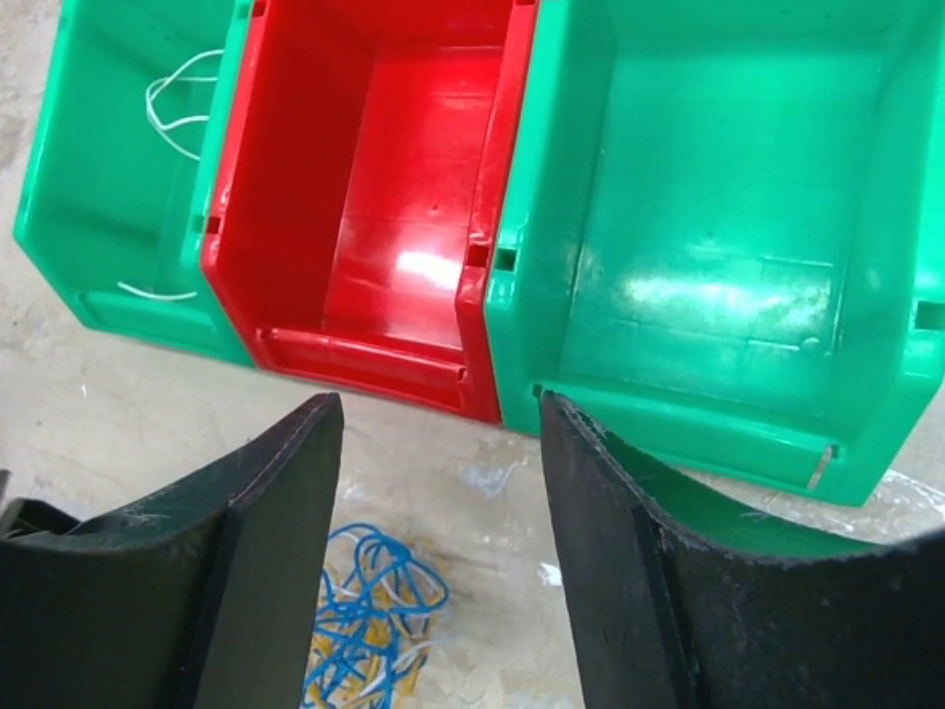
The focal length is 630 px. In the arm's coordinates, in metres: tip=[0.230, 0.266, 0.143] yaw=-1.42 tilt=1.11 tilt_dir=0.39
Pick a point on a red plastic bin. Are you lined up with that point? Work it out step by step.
Red plastic bin: pixel (372, 131)
Where the gripper would land if lowered vertically: (569, 425)
Offset right in the picture: about -0.090 m
Offset up in the picture: about 0.144 m
Picture right, in the arm's axes = (cos(yaw), sin(yaw)) = (cos(-1.42), sin(-1.42)) = (0.150, -0.989)
Picture up, in the arm's axes = (-sin(yaw), cos(yaw)) = (0.989, 0.150)
Move = offset right * picture right + offset up * picture up = -0.090 * (0.150, -0.989) + 0.144 * (0.989, 0.150) = (0.129, 0.111) m
Goal = tip + move = (0.230, 0.266) + (0.129, 0.111) = (0.359, 0.377) m
Distance to move = sqrt(0.129^2 + 0.111^2) = 0.170 m
Lined up (within 0.02 m)? 0.170 >= 0.02, so no
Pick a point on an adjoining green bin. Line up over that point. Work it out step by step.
Adjoining green bin: pixel (717, 266)
Where the gripper would land if lowered vertically: (569, 425)
Offset right in the picture: about 0.062 m
Offset up in the picture: about 0.060 m
Picture right, in the arm's axes = (cos(yaw), sin(yaw)) = (cos(-1.42), sin(-1.42)) = (0.150, -0.989)
Picture up, in the arm's axes = (-sin(yaw), cos(yaw)) = (0.989, 0.150)
Move = offset right * picture right + offset up * picture up = 0.062 * (0.150, -0.989) + 0.060 * (0.989, 0.150) = (0.069, -0.052) m
Goal = tip + move = (0.230, 0.266) + (0.069, -0.052) = (0.299, 0.214) m
Distance to move = sqrt(0.069^2 + (-0.052)^2) = 0.086 m
Lined up before moving (within 0.02 m)? 0.086 >= 0.02, so no
